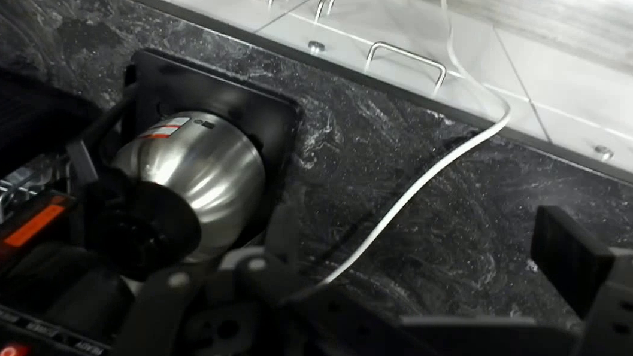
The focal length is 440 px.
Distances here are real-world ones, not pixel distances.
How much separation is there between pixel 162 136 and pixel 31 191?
18.9 cm

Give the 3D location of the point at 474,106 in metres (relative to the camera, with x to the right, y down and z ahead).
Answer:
(0.186, -0.085, 0.511)

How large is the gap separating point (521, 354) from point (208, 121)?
49.6 centimetres

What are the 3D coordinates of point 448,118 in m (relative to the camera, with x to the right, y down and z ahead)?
(0.153, -0.069, 0.501)

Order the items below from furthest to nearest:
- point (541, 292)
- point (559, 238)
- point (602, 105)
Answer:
1. point (541, 292)
2. point (602, 105)
3. point (559, 238)

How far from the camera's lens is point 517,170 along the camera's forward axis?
1.685 ft

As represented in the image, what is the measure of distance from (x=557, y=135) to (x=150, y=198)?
0.46 meters

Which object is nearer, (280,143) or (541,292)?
(280,143)

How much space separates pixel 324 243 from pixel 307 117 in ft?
0.64

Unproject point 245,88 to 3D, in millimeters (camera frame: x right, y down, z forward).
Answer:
(-85, -108, 534)

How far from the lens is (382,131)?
0.53 metres

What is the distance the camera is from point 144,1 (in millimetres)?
524

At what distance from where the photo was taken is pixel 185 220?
46.5 cm

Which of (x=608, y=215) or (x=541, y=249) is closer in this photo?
(x=541, y=249)

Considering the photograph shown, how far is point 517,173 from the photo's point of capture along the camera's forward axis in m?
0.52

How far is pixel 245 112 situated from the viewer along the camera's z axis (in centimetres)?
54.9

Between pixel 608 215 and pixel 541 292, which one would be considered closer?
pixel 608 215

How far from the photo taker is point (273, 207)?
0.60 m

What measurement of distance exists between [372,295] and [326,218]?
15.3 cm

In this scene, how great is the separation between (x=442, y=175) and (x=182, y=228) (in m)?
0.31

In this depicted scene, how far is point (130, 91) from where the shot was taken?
503 mm

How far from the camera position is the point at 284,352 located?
0.326 ft

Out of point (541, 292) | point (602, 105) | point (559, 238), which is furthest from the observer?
point (541, 292)
